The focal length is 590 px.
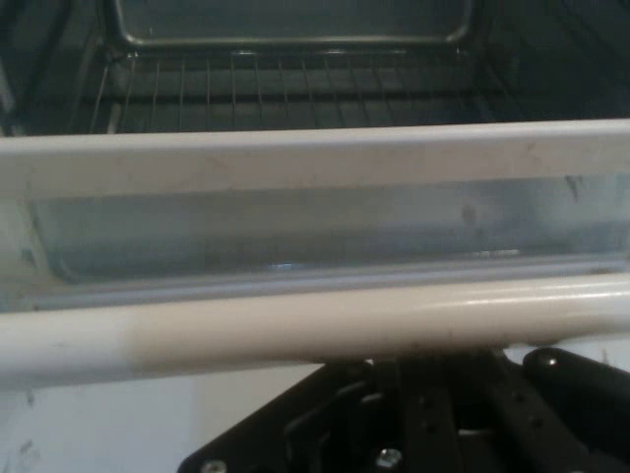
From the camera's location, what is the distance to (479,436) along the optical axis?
0.372 ft

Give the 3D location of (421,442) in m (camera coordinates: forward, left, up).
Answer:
(0.099, -0.018, -0.034)

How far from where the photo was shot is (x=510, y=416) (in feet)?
0.349

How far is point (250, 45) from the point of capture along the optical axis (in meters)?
0.581

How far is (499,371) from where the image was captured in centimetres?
12.4

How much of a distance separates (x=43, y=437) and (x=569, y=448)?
1.082 feet

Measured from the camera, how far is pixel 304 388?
0.124 metres

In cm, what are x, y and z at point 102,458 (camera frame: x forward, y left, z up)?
(34.1, 12.1, -12.7)

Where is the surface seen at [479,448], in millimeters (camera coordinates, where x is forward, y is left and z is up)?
(111, -30, -39)

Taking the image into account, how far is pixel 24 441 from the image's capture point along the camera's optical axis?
344 millimetres

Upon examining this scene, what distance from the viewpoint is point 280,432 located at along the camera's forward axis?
110mm

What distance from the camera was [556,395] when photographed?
0.130 m

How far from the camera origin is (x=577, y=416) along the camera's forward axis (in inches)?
5.09

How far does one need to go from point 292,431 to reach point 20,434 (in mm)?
300
